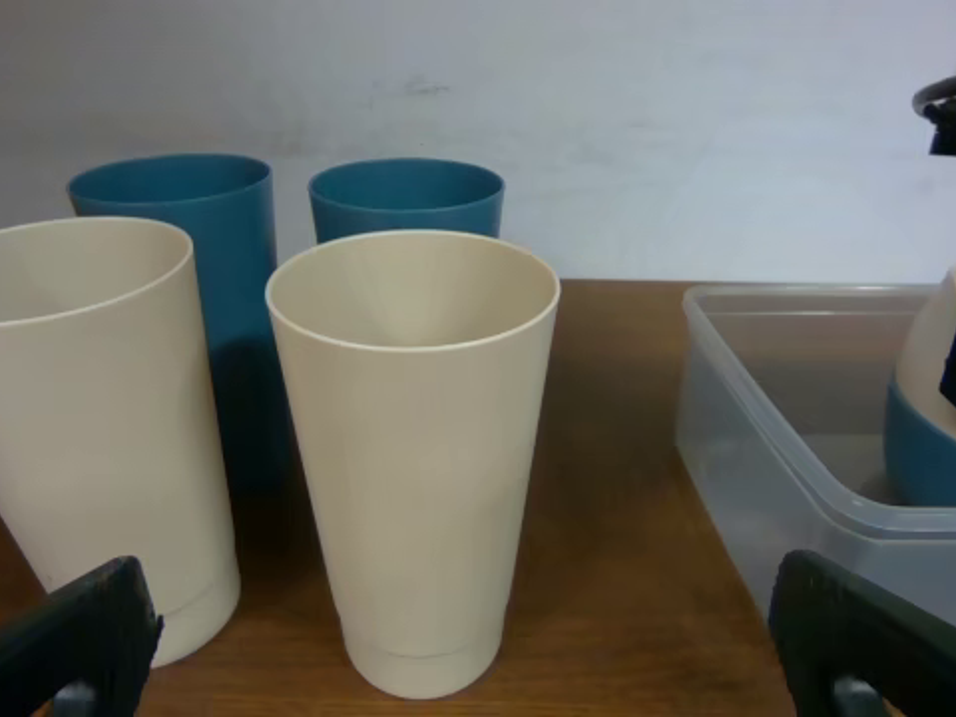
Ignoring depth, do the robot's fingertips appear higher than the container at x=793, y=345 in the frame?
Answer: no
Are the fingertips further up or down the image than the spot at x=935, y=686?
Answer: up
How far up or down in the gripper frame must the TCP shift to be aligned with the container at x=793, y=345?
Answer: down 8.9 centimetres
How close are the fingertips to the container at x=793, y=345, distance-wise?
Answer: approximately 34.9 centimetres
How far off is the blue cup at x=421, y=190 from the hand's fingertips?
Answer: approximately 26.8 centimetres
